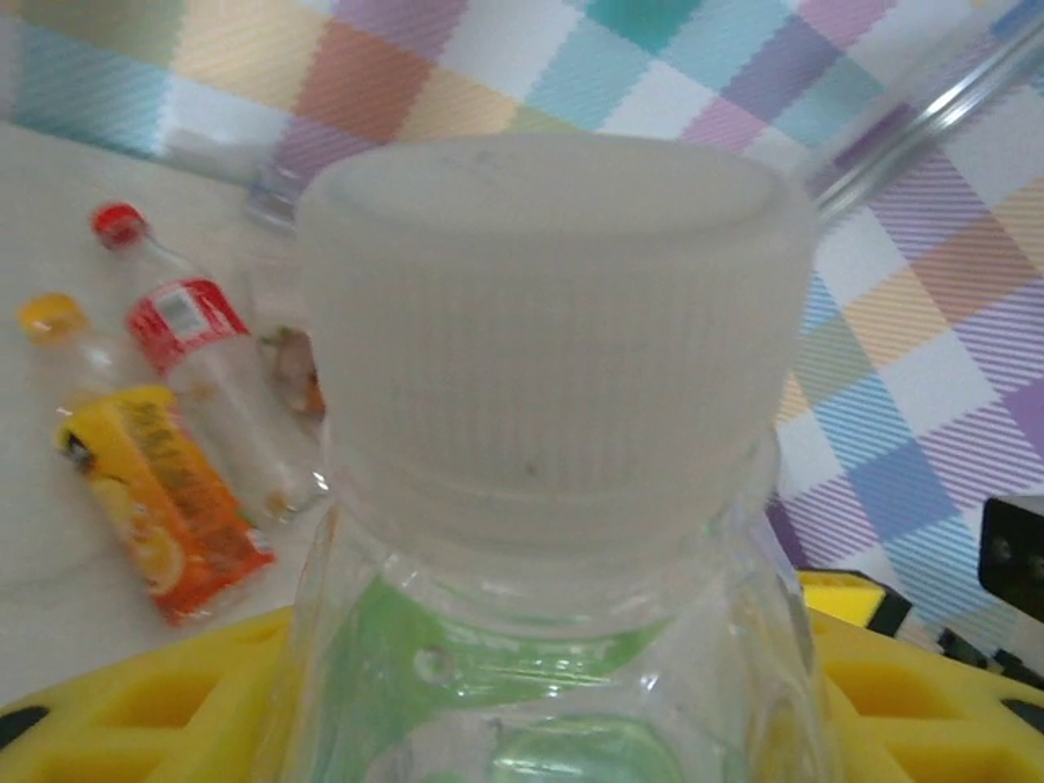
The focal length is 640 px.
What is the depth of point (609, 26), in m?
0.521
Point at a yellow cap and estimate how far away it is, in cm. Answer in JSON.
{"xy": [49, 317], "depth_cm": 36.0}
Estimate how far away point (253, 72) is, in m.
0.478
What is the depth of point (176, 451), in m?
0.346
